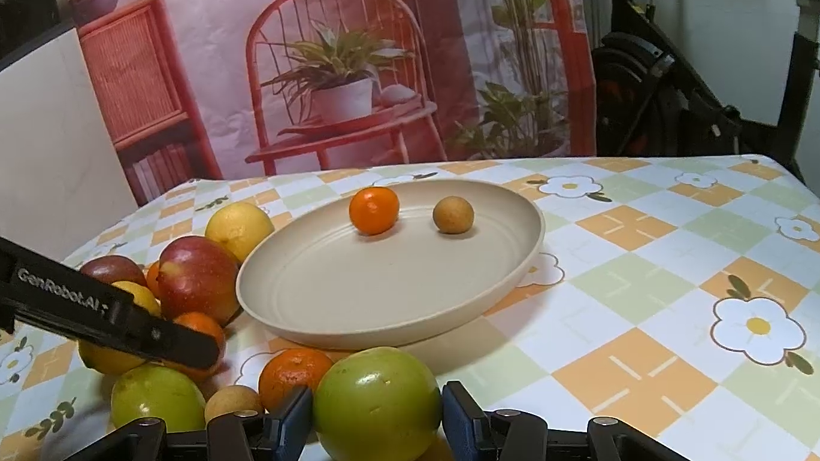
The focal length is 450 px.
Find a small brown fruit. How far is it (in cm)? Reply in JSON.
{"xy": [452, 214], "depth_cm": 30.1}
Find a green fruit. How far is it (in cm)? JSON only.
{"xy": [379, 400], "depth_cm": 12.7}
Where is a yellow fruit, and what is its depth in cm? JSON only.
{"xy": [239, 225], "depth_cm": 31.5}
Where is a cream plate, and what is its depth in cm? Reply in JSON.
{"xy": [323, 284], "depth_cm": 29.5}
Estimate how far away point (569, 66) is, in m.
1.036
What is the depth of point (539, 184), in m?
0.373
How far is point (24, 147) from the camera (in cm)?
97.2
